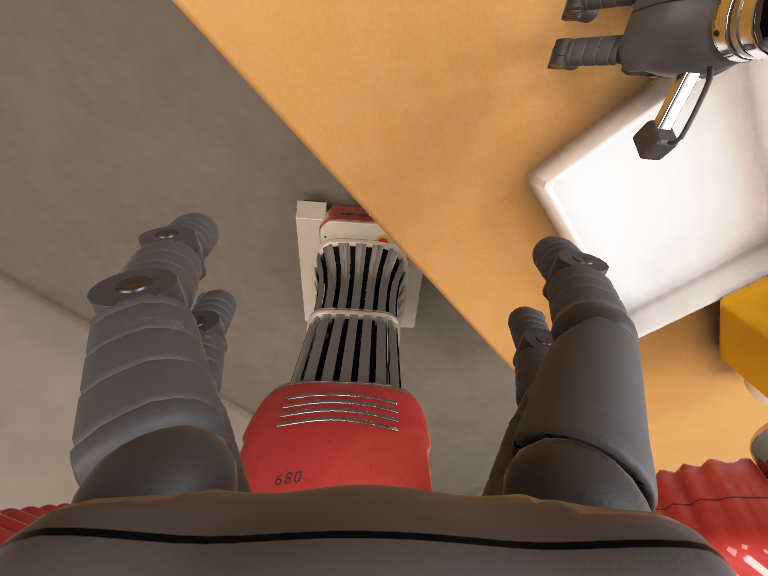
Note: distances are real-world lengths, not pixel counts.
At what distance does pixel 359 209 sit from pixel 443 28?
75.6 centimetres

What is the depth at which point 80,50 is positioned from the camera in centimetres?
90.6

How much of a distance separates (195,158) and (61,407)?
1.17 m

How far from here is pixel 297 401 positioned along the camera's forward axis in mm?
539

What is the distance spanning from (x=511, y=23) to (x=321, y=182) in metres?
0.89

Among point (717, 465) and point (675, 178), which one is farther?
point (675, 178)

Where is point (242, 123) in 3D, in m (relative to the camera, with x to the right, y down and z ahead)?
(-0.481, -0.559, 1.011)

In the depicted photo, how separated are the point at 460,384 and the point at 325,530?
1823 millimetres

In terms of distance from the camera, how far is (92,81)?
0.95 metres

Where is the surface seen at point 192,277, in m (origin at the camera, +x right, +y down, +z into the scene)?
(-0.057, -0.003, 0.089)

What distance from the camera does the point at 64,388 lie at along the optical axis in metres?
1.27

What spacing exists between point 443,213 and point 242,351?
1490 millimetres

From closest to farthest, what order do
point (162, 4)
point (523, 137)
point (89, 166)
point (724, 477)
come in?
point (724, 477) < point (523, 137) < point (162, 4) < point (89, 166)

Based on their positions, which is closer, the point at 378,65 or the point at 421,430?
the point at 378,65

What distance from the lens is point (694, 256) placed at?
0.45 meters

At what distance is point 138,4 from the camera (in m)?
0.85

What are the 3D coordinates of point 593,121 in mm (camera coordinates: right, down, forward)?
(251, -199, 356)

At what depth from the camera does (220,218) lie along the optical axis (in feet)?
3.90

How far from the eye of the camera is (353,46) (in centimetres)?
31.8

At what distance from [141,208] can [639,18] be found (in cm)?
148.5

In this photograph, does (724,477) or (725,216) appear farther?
(725,216)

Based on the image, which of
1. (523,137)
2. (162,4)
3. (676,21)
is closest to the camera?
(676,21)

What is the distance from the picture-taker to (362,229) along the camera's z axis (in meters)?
0.96
